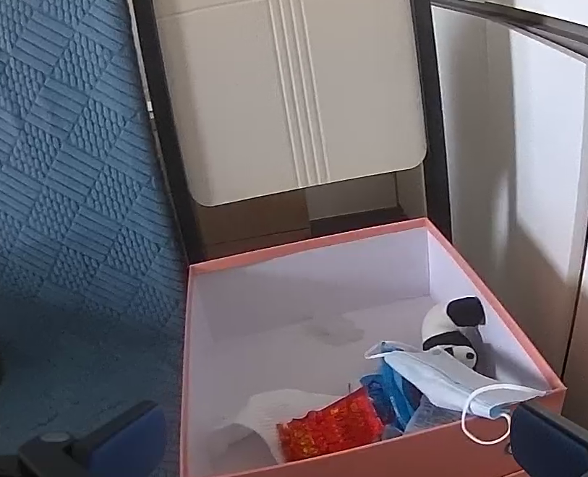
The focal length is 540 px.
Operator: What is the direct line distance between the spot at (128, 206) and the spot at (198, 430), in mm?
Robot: 299mm
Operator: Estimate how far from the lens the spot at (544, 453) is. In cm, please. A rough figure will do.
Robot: 10cm
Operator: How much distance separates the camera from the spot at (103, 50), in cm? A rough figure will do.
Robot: 56cm
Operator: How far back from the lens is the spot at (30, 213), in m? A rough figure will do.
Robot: 0.63m
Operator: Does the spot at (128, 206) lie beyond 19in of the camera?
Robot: yes
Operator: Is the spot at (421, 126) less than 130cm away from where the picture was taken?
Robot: yes
